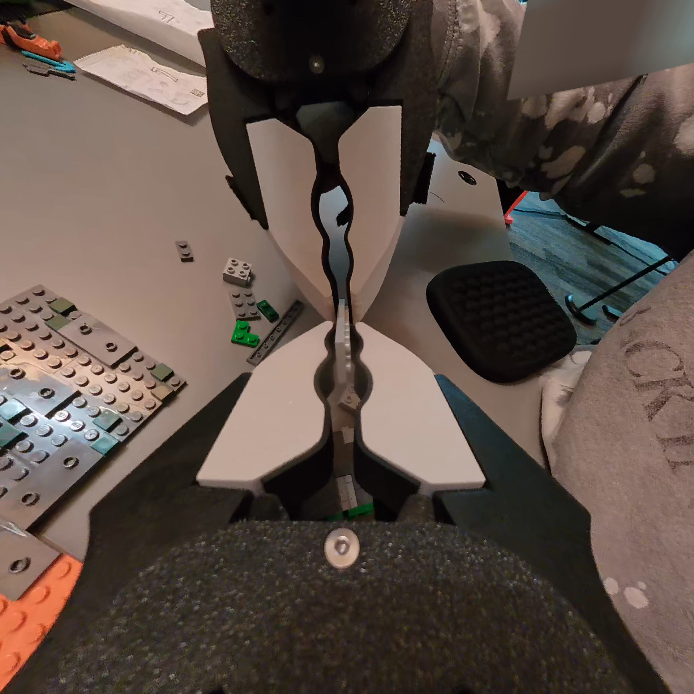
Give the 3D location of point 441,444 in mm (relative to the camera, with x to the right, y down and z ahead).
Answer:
(23, 24, 72)

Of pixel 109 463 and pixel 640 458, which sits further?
pixel 640 458

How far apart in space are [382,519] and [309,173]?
0.597 ft

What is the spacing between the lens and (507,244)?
403 mm

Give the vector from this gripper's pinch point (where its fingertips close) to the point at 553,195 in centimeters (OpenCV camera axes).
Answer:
(21.6, -14.8, 15.9)

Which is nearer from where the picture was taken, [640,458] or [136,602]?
[136,602]

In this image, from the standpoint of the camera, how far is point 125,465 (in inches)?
5.49

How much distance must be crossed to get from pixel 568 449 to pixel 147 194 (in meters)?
0.37

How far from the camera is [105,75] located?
266mm

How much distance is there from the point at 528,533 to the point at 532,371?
0.25m

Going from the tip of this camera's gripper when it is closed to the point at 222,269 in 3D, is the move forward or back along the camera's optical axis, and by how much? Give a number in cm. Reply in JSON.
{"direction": "forward", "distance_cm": 7.1}

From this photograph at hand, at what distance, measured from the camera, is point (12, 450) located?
0.412 feet

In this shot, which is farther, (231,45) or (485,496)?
(231,45)

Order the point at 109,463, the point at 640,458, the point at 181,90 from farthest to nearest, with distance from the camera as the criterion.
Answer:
1. the point at 181,90
2. the point at 640,458
3. the point at 109,463

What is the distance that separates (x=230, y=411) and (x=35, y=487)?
0.11 meters

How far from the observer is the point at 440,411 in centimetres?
8.1

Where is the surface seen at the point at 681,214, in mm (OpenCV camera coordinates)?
(292, -115, 255)

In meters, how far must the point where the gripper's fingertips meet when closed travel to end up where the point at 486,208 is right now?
0.41

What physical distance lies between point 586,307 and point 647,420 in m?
2.28

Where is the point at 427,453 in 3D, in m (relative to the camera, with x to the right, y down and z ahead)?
(0.019, 0.025, 0.070)

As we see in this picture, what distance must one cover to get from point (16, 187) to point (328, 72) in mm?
219

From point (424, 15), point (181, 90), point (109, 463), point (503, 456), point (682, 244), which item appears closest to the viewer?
point (503, 456)

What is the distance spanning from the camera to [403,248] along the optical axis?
311mm

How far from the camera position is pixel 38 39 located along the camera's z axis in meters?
0.25

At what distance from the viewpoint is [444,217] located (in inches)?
14.87

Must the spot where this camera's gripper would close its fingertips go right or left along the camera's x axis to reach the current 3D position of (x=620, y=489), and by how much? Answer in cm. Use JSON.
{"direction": "right", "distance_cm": 17.4}

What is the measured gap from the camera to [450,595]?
44 mm
